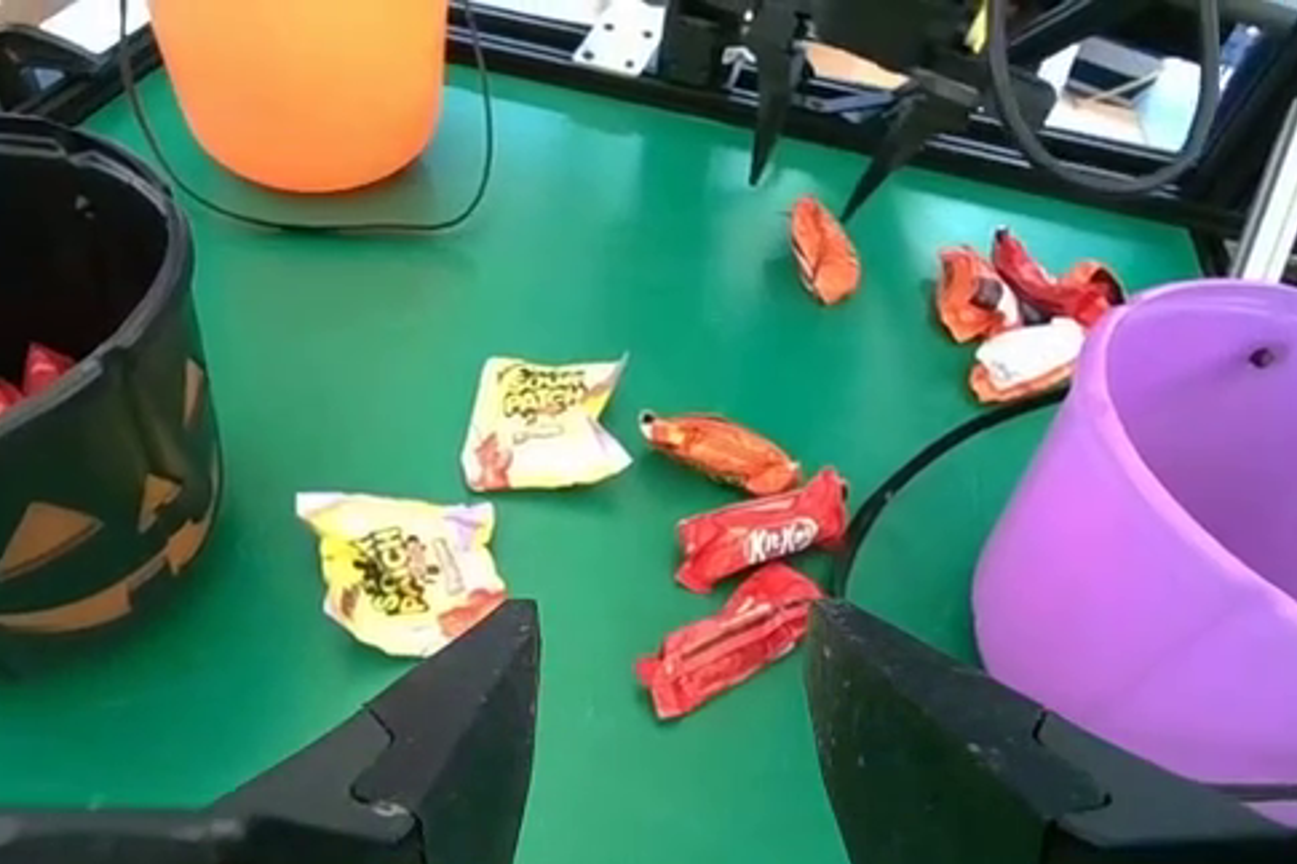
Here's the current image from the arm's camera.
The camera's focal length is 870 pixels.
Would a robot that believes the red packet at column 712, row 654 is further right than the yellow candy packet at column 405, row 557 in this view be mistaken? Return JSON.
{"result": "no"}
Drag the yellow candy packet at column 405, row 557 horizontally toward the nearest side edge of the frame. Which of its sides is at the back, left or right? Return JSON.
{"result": "right"}
